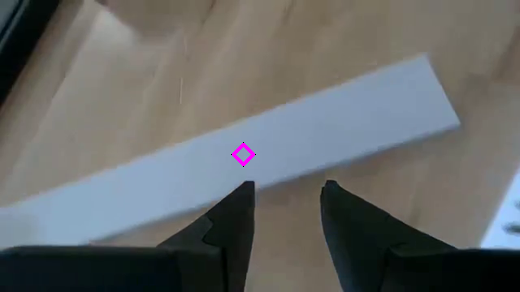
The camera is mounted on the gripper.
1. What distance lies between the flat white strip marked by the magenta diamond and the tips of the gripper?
0.087 m
